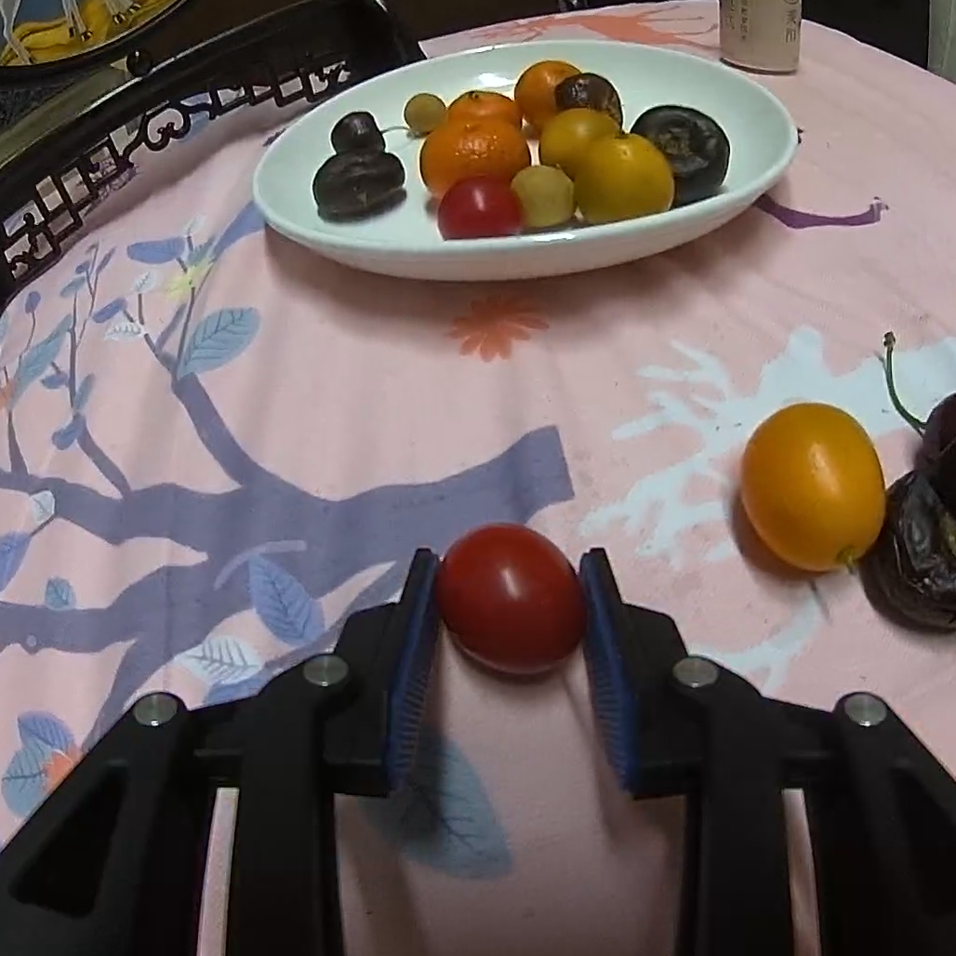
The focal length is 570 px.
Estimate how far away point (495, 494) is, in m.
0.15
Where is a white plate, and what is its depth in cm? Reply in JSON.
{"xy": [524, 254], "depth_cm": 16.3}
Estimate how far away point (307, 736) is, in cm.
6.3
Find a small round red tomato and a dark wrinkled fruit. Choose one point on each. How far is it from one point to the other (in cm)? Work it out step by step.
Small round red tomato: pixel (509, 598), depth ≈ 10.3 cm
Dark wrinkled fruit: pixel (933, 573), depth ≈ 9.8 cm
Gap across the image ≈ 9.5 cm
Depth gap = 10.3 - 9.8 = 0.5 cm
Total distance = √(gap across the image² + depth gap²) = √(9.5² + 0.5²) = 9.5 cm
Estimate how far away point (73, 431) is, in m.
0.19
